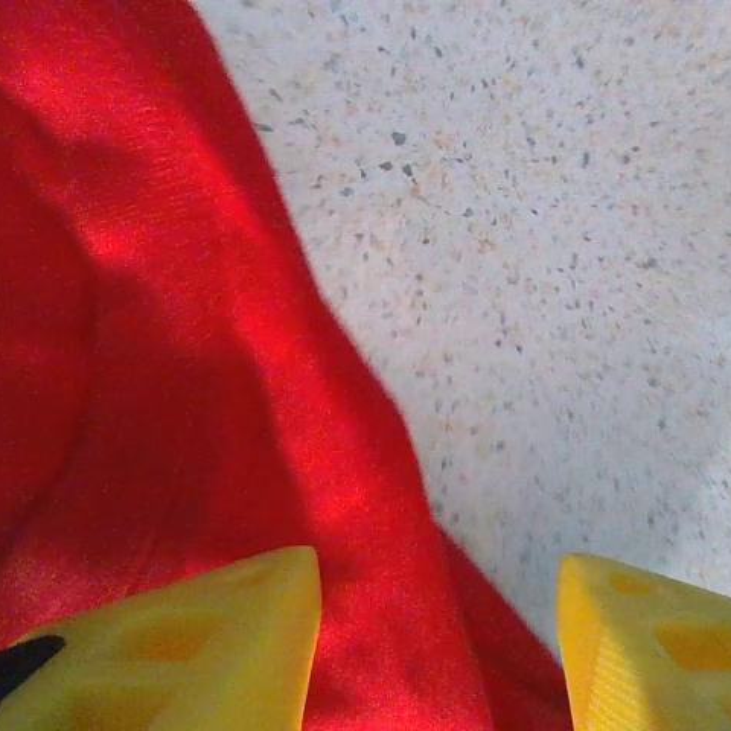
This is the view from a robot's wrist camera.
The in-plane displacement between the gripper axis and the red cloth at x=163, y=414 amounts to 5.6 cm left and 0.9 cm up.
